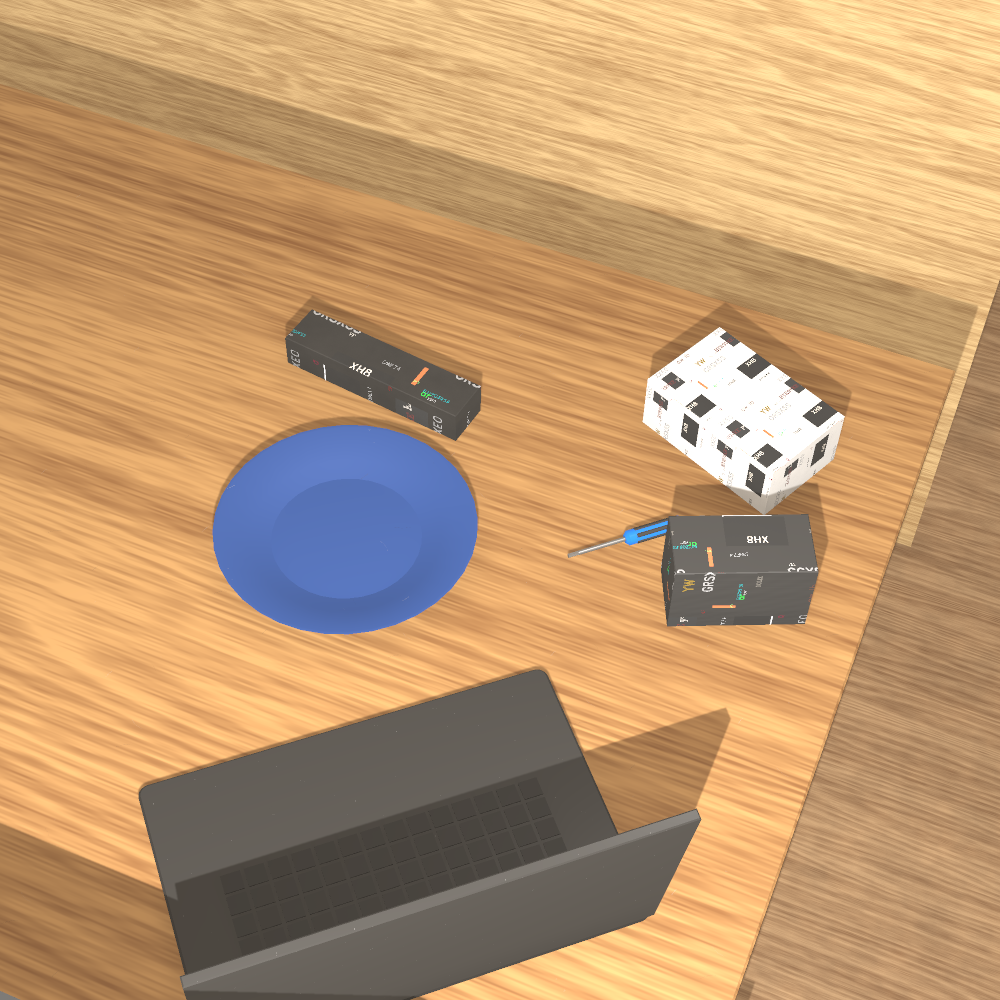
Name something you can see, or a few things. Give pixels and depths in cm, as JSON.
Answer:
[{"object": "box", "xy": [384, 374], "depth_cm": 165.8}]

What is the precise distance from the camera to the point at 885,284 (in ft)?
6.93

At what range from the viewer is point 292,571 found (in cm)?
155.3

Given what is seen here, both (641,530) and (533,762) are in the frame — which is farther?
(641,530)

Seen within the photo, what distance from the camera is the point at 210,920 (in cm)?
133.7

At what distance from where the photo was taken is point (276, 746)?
1.45 metres

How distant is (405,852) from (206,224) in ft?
2.52

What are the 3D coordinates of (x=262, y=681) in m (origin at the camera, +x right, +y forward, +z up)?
(-0.202, 1.485, -0.154)

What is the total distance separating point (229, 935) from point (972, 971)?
107.4cm

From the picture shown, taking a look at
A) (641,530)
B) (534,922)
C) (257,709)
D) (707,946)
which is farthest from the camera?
(641,530)

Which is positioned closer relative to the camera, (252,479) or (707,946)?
(707,946)

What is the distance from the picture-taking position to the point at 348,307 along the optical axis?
176.4 cm

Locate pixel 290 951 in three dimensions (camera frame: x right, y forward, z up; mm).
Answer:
(-132, 1099, -284)

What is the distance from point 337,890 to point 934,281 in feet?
3.67

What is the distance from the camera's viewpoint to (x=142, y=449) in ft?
5.39

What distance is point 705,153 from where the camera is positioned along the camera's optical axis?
207.3cm

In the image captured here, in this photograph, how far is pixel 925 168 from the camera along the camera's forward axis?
1.96 metres

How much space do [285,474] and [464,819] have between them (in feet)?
1.29
